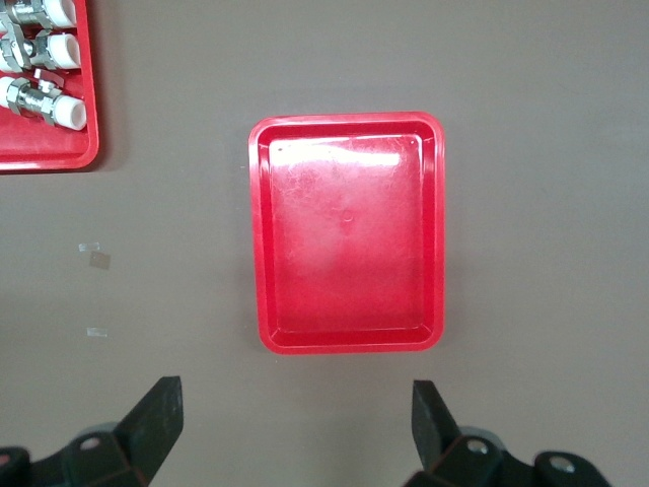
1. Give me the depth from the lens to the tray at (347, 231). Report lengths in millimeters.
567 millimeters
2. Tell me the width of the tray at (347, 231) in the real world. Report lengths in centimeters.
26 centimeters
